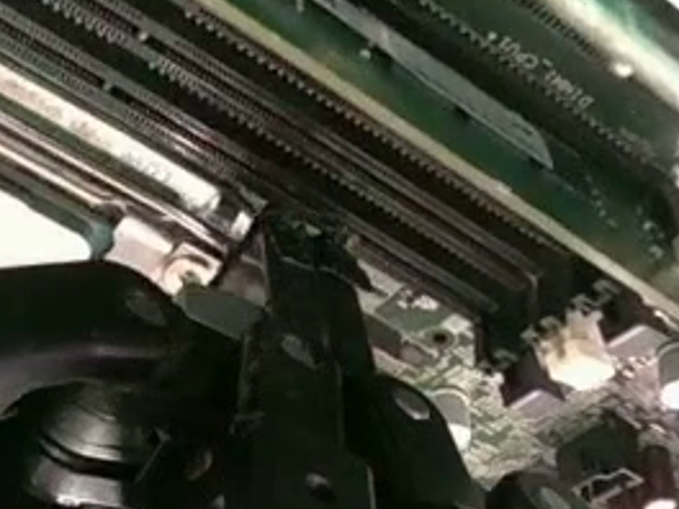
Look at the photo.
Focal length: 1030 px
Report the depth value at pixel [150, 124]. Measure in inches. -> about 5.8 in
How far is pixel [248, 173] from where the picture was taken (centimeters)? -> about 15.4 cm
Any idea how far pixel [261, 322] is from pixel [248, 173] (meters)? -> about 0.034 m
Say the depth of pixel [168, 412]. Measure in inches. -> about 4.3 in
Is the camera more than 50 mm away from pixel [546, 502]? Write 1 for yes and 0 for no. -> 1
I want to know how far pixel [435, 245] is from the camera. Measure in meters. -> about 0.164 m
